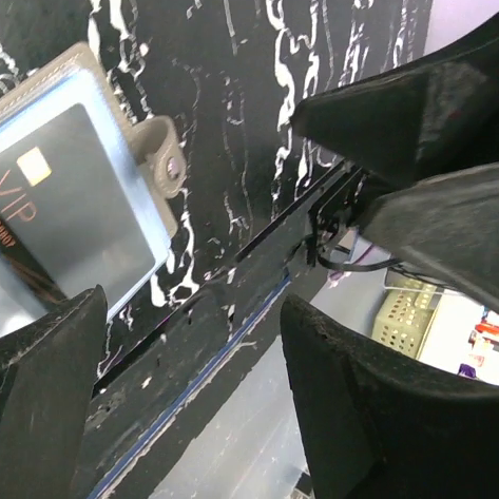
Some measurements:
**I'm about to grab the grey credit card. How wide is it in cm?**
5.5 centimeters

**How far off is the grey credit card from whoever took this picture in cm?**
14.9 centimeters

